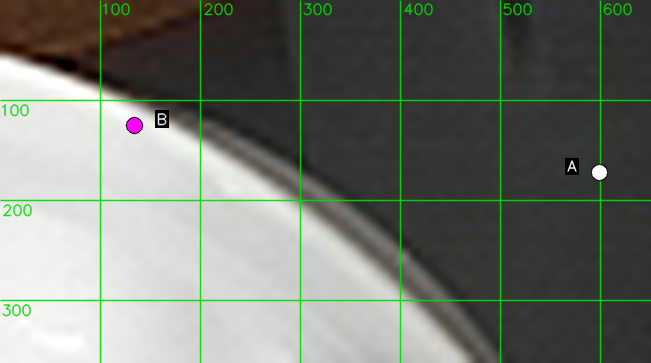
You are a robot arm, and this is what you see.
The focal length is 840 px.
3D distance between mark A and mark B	317 mm
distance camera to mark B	118 mm
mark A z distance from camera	394 mm
